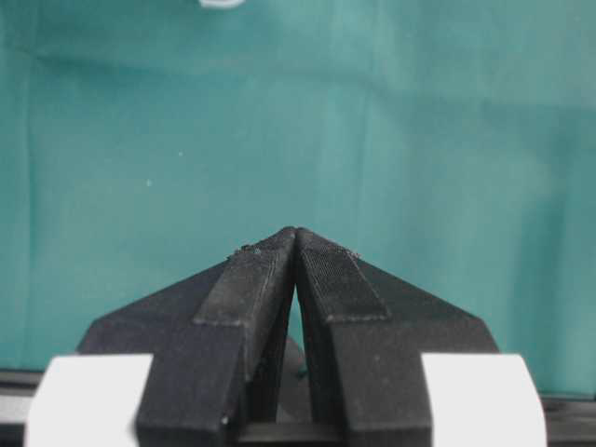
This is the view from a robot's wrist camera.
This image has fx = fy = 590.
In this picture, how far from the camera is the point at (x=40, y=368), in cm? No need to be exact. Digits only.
42

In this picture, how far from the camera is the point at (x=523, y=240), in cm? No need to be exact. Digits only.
45

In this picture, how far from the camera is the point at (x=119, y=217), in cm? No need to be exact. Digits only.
42

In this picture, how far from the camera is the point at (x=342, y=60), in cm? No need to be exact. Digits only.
42

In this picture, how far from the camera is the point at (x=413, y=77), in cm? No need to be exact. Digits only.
42

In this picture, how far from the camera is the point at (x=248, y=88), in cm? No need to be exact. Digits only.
41

